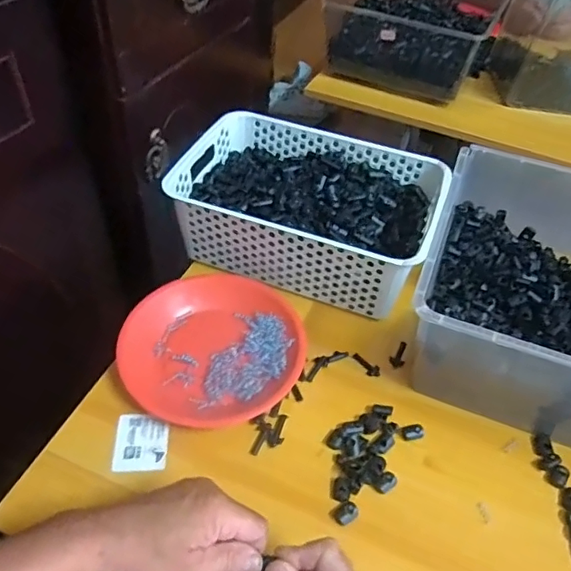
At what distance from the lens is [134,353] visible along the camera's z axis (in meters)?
0.57

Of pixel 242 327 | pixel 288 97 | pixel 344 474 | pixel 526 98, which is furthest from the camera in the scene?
pixel 288 97

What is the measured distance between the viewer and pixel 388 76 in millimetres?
1010

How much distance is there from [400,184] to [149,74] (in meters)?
0.34

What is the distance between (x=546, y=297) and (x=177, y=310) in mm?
439

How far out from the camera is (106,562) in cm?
35.4

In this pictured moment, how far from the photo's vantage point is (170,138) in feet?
2.40

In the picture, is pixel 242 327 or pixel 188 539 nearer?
pixel 188 539

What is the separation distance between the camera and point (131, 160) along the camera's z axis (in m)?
0.68

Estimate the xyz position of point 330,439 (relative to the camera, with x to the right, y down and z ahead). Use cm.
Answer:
(4.4, 15.1, 52.2)

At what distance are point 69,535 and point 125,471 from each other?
0.13m

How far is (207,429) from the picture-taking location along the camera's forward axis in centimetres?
52.7

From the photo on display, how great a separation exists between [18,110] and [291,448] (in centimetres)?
42.8

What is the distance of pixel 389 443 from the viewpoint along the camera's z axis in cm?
52.1

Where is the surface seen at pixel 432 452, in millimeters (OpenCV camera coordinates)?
(144, 164, 523)

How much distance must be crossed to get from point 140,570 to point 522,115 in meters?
1.00

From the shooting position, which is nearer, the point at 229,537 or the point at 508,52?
the point at 229,537

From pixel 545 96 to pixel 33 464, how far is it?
3.373 feet

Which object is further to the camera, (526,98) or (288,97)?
(288,97)

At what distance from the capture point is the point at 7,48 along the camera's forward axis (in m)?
0.50

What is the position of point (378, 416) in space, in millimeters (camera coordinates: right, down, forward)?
(94, 133, 539)

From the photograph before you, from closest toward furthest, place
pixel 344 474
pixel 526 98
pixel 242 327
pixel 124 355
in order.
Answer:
pixel 344 474 → pixel 124 355 → pixel 242 327 → pixel 526 98

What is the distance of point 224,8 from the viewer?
2.369ft
